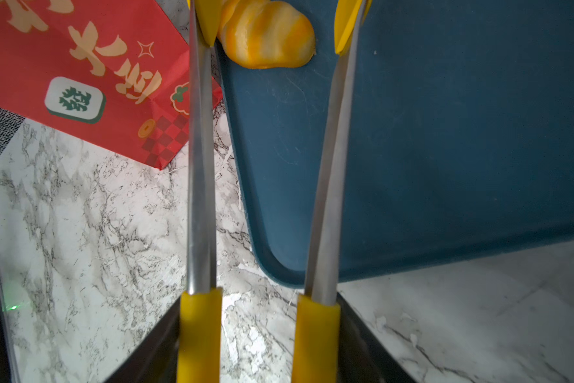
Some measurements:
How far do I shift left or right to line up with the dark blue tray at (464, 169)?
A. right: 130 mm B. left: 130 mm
A.
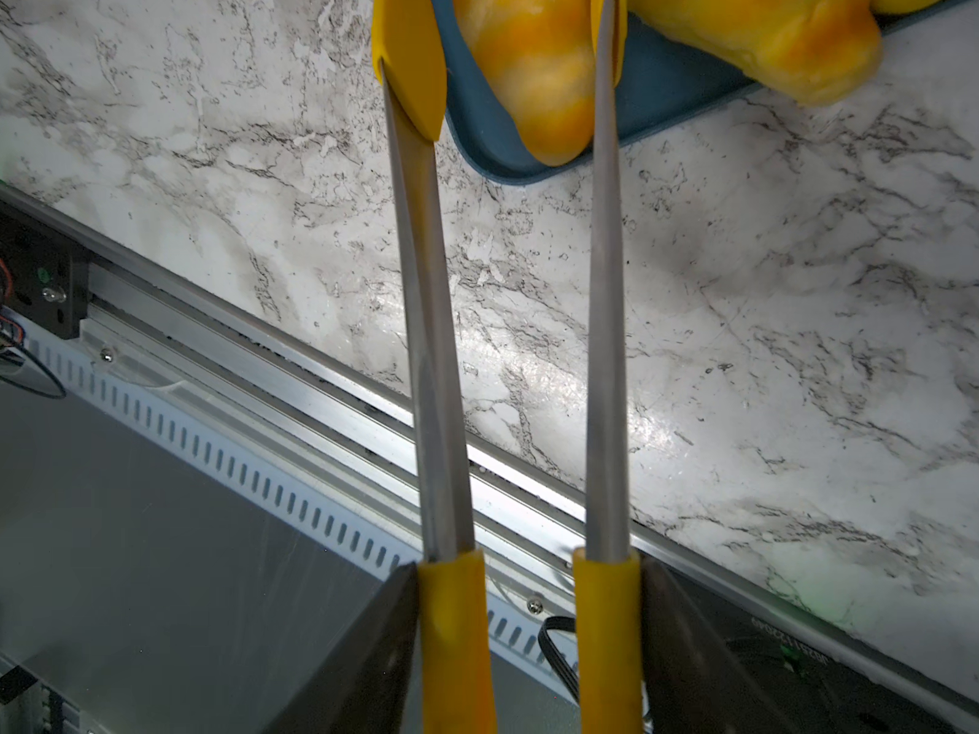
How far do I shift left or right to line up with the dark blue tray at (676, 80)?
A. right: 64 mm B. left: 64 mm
A.
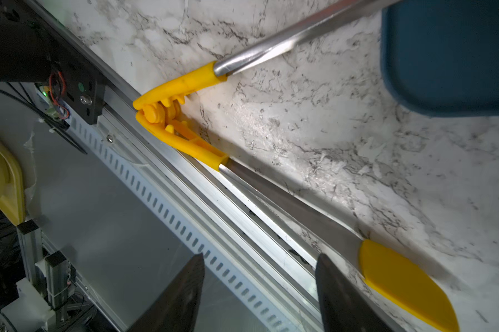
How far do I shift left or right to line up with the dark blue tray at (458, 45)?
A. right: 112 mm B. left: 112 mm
A.
